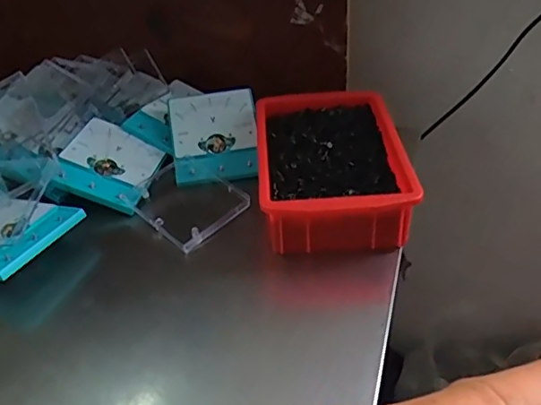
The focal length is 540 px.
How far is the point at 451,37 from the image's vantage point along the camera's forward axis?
3.160 ft

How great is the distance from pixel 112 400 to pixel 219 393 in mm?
74

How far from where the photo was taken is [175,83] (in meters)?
0.660

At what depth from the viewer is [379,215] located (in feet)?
1.473

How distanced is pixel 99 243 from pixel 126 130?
0.142 metres

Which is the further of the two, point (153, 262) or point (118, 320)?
point (153, 262)

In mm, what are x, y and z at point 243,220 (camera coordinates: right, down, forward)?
(-26, 18, 517)

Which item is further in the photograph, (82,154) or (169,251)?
(82,154)

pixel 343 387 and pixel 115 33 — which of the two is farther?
pixel 115 33

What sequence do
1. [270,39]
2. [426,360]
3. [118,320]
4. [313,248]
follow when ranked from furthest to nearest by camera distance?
[426,360] → [270,39] → [313,248] → [118,320]

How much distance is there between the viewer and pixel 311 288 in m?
0.462

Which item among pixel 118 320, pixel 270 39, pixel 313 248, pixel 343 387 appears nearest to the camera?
pixel 343 387

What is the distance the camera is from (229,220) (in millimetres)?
516

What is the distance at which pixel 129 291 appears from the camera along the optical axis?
1.505 feet

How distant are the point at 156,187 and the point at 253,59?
8.05 inches

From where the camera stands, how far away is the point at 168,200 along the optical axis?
1.866ft

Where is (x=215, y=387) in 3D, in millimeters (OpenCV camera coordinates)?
(-39, 131, 384)

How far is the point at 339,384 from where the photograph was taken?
0.385m

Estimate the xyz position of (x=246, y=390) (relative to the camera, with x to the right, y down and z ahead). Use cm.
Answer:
(-1.7, 13.4, 38.7)

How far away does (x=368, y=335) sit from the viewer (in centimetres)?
41.9

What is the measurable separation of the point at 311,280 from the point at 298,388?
0.346 ft

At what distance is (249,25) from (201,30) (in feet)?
0.213

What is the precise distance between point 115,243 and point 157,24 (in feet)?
0.959
